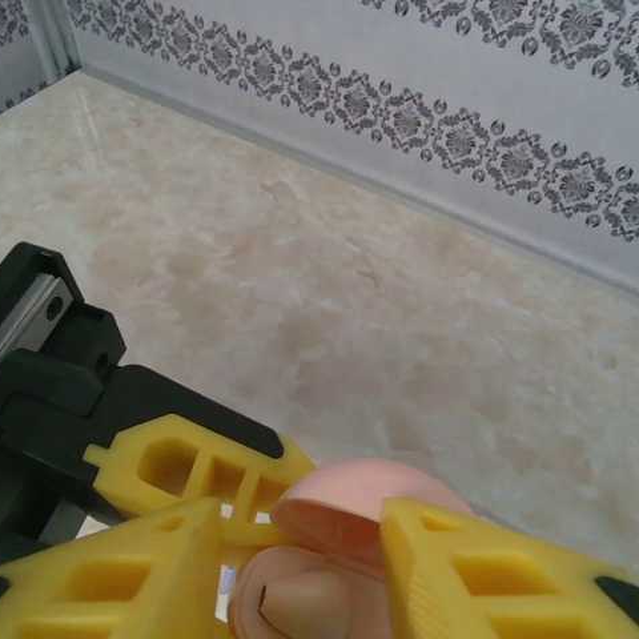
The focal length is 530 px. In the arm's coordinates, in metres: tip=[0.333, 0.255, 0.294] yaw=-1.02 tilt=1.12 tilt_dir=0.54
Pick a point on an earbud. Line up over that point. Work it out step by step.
Earbud: at (306, 605)
Where the gripper would land: (302, 531)
Gap right in the image ≈ 0.001 m
Gap up in the image ≈ -0.011 m
Image right, in the arm's axes = (cos(yaw), sin(yaw)) = (cos(-1.02), sin(-1.02)) = (0.523, -0.852)
Image up, in the arm's axes = (-sin(yaw), cos(yaw)) = (0.852, 0.523)
Move = gap right × image right + gap up × image up = 0.001 × (0.523, -0.852) + (-0.011) × (0.852, 0.523) = (-0.009, -0.007) m
Target = tip + move = (0.333, 0.255) + (-0.009, -0.007) = (0.324, 0.248) m
Distance to move = √((-0.009)² + (-0.007)²) = 0.011 m
Lined up already (within 0.02 m)? 0.011 < 0.02, so yes
